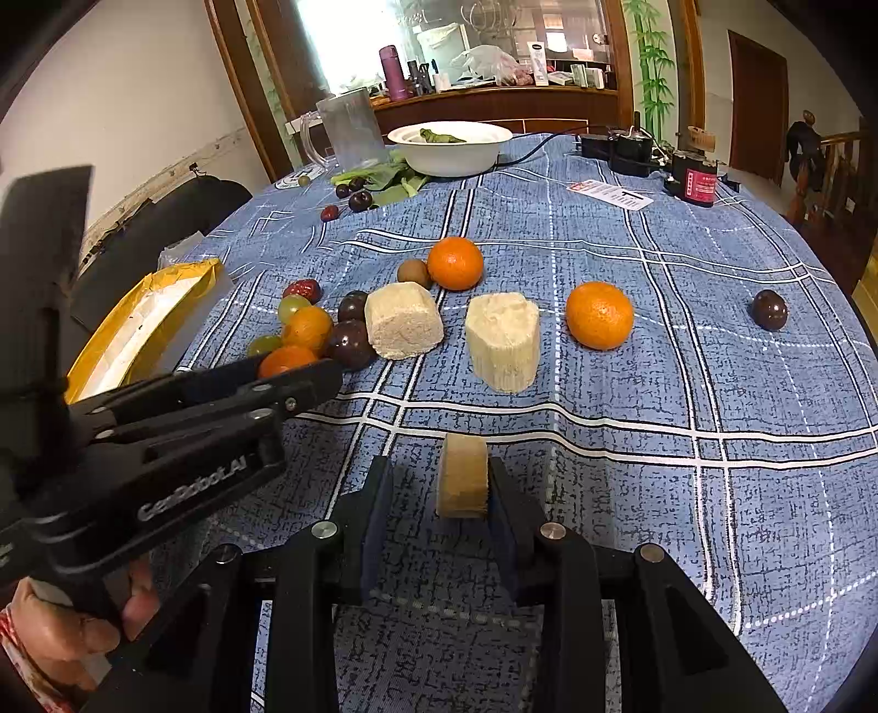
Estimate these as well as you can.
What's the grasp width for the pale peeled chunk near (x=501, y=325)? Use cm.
3.1 centimetres
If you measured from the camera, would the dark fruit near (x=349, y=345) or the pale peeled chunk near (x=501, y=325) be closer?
the pale peeled chunk
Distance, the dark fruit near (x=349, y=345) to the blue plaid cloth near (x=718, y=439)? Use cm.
18.6 centimetres
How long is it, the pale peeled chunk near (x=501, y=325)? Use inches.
1.7 inches
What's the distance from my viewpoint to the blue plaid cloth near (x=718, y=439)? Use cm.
11.0 centimetres
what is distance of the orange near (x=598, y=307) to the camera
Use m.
0.141 metres
